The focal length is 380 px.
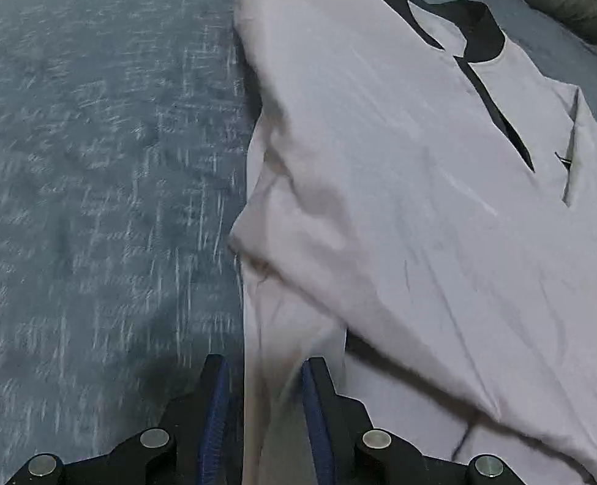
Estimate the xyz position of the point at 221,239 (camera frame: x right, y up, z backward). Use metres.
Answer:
(-0.034, 0.002, -0.166)

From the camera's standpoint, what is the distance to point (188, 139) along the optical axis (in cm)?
18.7

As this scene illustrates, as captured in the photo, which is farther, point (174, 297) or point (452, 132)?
point (452, 132)

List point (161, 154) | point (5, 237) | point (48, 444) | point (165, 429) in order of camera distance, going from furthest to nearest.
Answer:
point (161, 154), point (5, 237), point (48, 444), point (165, 429)

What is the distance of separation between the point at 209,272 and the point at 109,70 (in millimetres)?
151

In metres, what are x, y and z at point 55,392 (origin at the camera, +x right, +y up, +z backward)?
(-0.093, -0.057, -0.116)

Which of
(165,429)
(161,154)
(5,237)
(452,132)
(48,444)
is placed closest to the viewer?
(165,429)

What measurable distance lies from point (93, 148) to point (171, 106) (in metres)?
0.05

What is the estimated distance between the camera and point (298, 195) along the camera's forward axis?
157mm

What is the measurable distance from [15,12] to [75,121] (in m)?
0.18

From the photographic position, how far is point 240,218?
0.16m

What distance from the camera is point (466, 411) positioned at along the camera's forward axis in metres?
0.15

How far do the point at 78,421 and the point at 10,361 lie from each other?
0.127 feet

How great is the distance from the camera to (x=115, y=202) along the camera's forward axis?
159mm

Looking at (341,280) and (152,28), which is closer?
(341,280)

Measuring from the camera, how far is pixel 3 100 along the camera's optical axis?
0.17 m

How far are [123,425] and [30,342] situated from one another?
52mm

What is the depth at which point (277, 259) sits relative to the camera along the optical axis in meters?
0.15

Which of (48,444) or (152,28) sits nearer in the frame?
(48,444)

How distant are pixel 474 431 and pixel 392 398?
0.05 meters

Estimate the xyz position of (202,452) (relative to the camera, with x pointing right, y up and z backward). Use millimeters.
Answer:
(-20, -45, -71)

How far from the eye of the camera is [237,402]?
134 mm

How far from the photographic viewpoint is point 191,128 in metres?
0.19
